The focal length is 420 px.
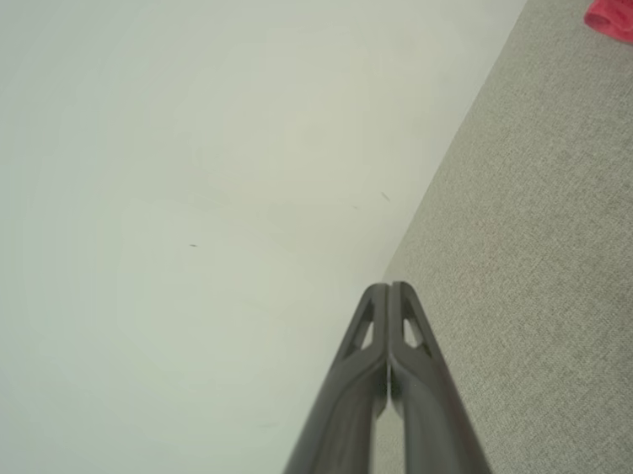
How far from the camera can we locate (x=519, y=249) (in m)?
0.25

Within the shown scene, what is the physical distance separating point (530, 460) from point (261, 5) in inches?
21.99

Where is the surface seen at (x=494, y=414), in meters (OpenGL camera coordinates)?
(0.099, -0.101, -0.210)

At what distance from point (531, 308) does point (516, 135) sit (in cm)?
17.0

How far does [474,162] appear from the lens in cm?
39.0

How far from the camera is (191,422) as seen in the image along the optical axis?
0.82 meters

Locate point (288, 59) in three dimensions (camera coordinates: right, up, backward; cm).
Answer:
(-3.1, 22.3, -56.3)

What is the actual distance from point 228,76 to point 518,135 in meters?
0.39

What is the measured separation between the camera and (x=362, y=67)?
558 millimetres

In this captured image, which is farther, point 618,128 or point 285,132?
point 285,132

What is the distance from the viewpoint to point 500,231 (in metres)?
0.28

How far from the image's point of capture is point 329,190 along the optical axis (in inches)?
24.67

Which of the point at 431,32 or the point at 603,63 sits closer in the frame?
the point at 603,63

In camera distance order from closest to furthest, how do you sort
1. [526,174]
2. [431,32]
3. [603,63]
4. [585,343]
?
[585,343], [603,63], [526,174], [431,32]

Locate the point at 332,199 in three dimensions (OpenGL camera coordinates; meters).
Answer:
(0.025, 0.056, -0.631)

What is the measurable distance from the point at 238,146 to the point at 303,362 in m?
0.39

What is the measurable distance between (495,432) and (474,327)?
0.258 ft

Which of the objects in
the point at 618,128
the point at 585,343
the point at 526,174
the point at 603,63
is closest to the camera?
the point at 585,343

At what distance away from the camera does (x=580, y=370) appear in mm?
164

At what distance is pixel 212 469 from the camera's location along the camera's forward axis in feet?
2.88

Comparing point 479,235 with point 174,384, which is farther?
point 174,384

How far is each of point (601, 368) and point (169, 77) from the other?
0.57 m

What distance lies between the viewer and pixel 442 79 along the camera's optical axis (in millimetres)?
552
